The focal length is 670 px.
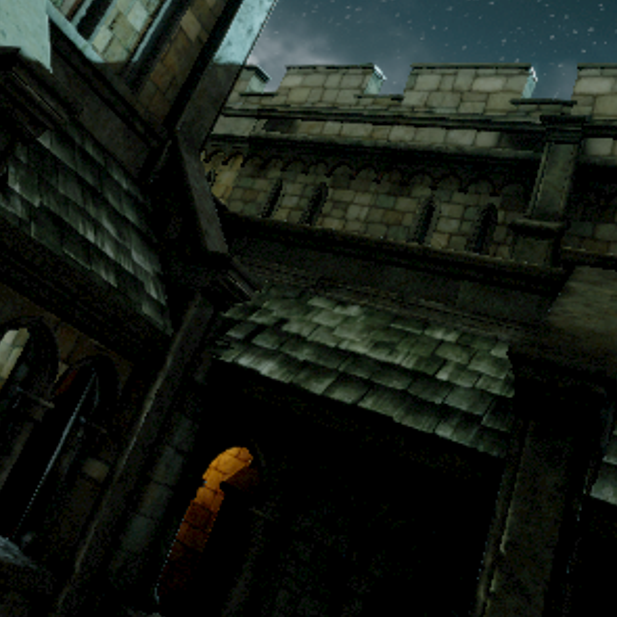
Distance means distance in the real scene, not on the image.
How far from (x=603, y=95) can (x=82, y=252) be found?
9.67 meters

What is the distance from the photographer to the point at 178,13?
7822 mm

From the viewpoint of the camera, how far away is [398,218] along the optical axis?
12551 mm

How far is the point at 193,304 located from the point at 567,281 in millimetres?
3685

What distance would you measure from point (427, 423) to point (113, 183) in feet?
12.7

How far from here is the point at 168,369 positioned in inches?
269

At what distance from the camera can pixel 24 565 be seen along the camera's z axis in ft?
19.7

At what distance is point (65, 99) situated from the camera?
4516 millimetres

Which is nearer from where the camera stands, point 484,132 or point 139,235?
point 139,235

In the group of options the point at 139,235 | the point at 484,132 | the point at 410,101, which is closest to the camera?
the point at 139,235

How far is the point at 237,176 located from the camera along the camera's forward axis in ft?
47.3

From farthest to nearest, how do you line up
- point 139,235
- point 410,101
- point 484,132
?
point 410,101 > point 484,132 > point 139,235

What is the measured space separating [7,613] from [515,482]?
4333 millimetres

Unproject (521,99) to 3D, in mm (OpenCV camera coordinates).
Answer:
(3724, -3795, 12217)

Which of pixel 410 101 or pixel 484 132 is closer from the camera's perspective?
pixel 484 132

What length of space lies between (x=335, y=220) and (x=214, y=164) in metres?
3.59

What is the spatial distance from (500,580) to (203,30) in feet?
22.1

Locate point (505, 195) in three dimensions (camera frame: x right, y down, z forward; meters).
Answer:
(3.25, -2.02, 11.96)

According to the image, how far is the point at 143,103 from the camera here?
772 centimetres

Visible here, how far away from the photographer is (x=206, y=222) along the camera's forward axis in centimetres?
737

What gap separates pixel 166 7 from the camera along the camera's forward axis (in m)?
7.58

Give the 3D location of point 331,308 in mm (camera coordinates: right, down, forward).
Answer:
(212, -64, 8040)
